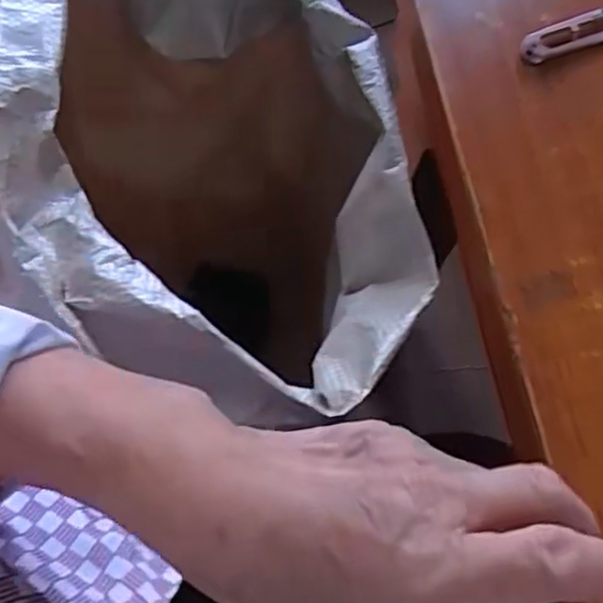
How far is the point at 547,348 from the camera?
0.366 meters

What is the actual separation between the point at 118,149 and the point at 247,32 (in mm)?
267

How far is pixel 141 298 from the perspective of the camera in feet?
1.255

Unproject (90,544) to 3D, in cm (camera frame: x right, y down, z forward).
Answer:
(-10.3, 11.6, 34.2)

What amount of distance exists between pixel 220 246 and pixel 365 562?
0.681 metres

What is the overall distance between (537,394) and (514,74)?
0.654 feet

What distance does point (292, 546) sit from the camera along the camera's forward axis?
0.225 m

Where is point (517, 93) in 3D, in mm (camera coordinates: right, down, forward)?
(132, -128, 424)

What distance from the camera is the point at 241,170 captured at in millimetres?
765

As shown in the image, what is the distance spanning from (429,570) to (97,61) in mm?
558

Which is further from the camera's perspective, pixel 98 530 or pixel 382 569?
pixel 98 530

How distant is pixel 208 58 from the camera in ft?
1.846

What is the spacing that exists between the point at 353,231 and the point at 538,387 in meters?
0.170

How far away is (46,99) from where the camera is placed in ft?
1.336

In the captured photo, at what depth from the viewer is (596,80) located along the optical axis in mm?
436

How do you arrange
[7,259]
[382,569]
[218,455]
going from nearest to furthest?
[382,569] < [218,455] < [7,259]

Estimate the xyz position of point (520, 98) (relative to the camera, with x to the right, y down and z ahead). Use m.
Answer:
(0.133, -0.125, 0.424)

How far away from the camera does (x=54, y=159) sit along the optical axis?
42.9 centimetres

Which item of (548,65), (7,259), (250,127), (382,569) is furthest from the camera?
(250,127)

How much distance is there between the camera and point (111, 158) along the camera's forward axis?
0.764 m

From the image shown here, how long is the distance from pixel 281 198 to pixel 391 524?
1.985 ft

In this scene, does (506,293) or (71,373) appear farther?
(506,293)

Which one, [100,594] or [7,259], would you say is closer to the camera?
[100,594]
